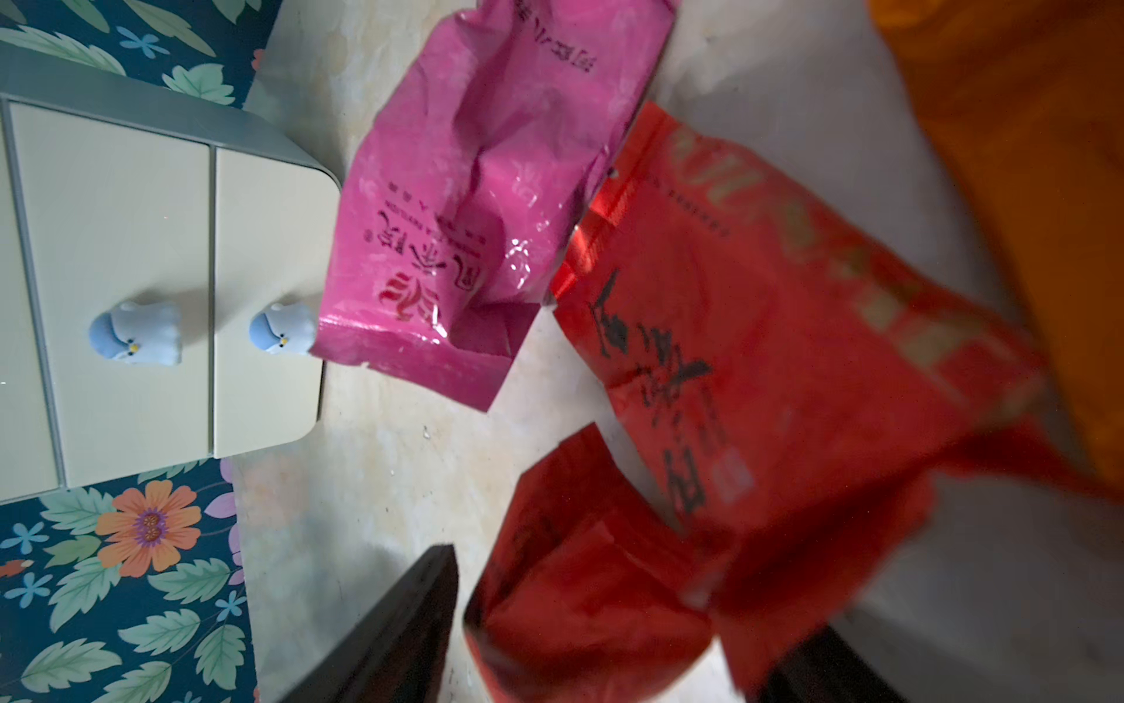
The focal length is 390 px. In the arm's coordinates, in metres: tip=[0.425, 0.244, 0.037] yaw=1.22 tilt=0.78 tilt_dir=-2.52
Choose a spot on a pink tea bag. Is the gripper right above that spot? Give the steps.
Pink tea bag: pixel (482, 162)
Where the gripper would land: (625, 530)
Error right in the image ≈ -0.018 m
Error up in the image ≈ 0.090 m
Image right, in the arm's axes = (cos(yaw), sin(yaw)) = (cos(1.22), sin(1.22)) = (0.344, 0.939)
Image up, in the arm's axes = (-sin(yaw), cos(yaw)) = (-0.939, 0.344)
Move = error right × image right + error up × image up = -0.018 × (0.344, 0.939) + 0.090 × (-0.939, 0.344) = (-0.091, 0.014) m
New position = tip + move = (0.425, 0.244) + (-0.091, 0.014) = (0.334, 0.258) m
Distance to move = √((-0.091)² + 0.014²) = 0.092 m
Lined up (within 0.02 m)? 0.092 ≥ 0.02, so no
